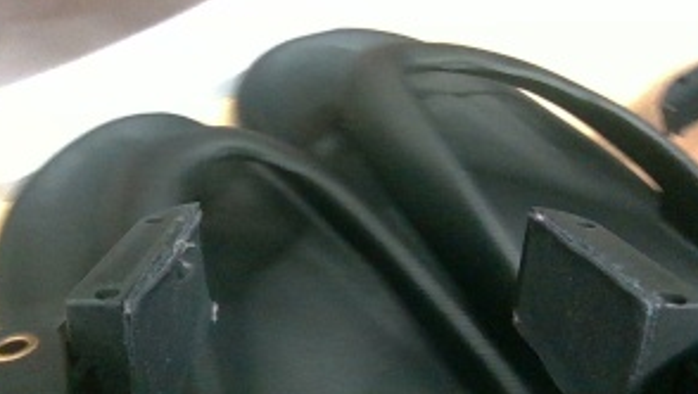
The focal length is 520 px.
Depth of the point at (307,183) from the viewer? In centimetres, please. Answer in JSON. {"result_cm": 17.3}
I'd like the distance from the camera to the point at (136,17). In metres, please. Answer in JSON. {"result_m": 0.277}
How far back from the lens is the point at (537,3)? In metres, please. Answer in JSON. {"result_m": 0.324}
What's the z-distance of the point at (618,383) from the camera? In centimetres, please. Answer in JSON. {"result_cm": 7.5}
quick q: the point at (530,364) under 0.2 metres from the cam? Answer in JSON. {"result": true}
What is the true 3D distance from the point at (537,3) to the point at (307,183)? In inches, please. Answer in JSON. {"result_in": 8.9}
